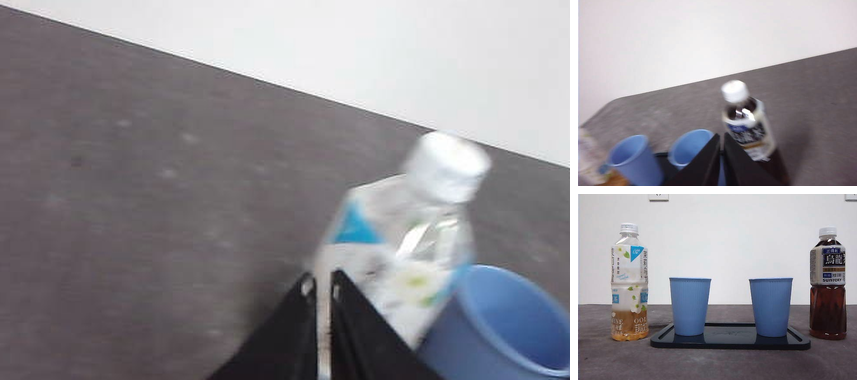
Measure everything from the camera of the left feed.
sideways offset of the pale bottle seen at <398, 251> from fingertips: right by 31 mm
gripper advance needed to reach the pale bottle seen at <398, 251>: 113 mm
